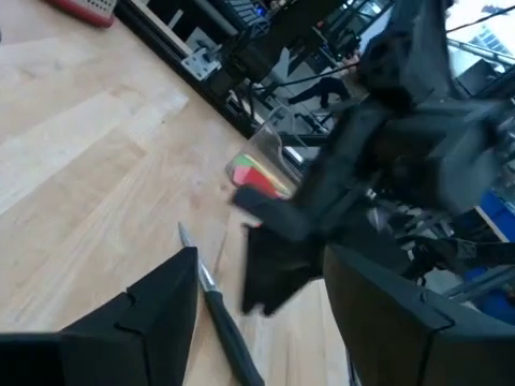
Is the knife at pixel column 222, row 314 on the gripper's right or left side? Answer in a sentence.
To bring the tool in line with the knife at pixel column 222, row 314, nudge it left.
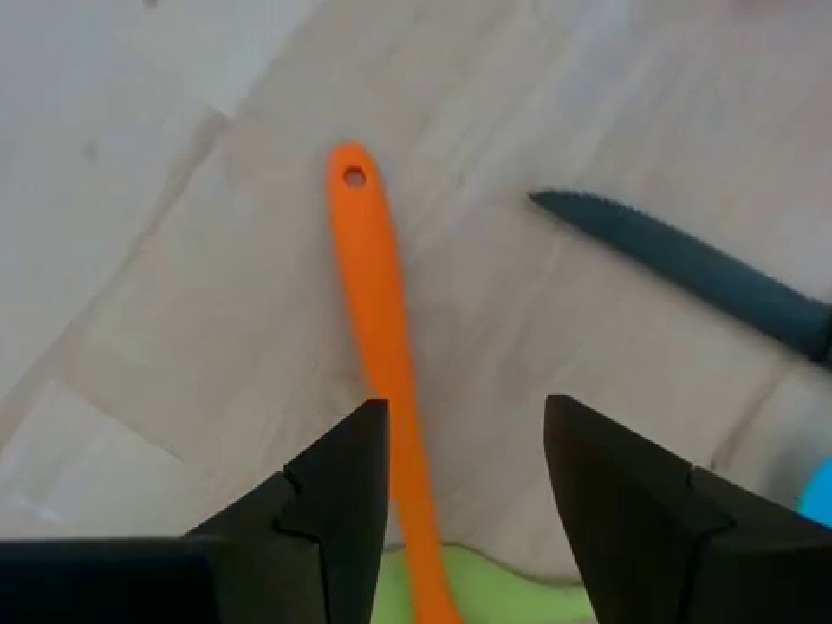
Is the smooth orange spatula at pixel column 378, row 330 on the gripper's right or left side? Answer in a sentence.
To bring the tool in line with the smooth orange spatula at pixel column 378, row 330, nudge it left.
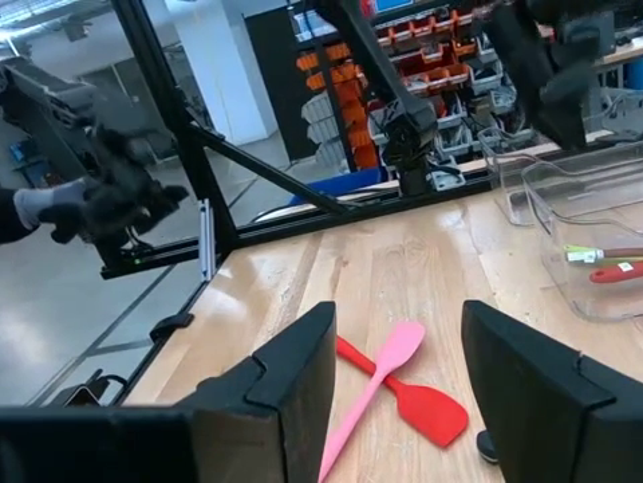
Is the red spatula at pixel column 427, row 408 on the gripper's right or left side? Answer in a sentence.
To bring the tool in line with the red spatula at pixel column 427, row 408, nudge it right.
